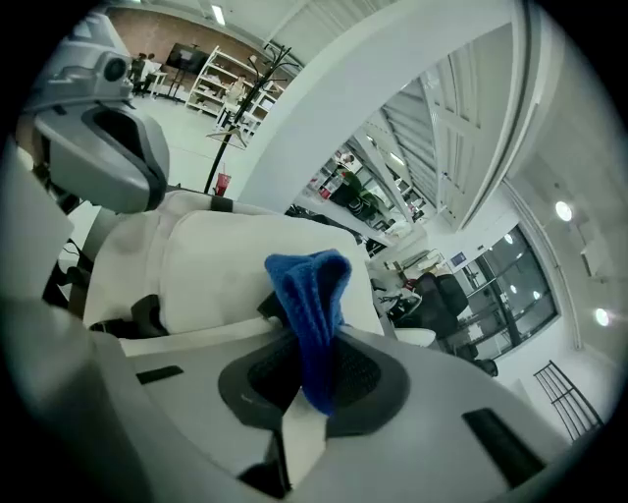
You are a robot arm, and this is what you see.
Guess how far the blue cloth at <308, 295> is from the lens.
The distance between the lens and the blue cloth at <308, 295> is 3.5 in.
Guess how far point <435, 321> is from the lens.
The distance between the lens and point <435, 321> is 35.5 in.
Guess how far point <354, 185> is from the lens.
The distance between the lens and point <354, 185> is 41.5 in.
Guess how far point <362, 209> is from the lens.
The distance between the lens and point <362, 209> is 50.1 in.
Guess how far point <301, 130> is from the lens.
The distance between the lens and point <301, 130> is 14.5 in.
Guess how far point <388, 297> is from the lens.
The distance between the lens and point <388, 297> is 37.5 in.
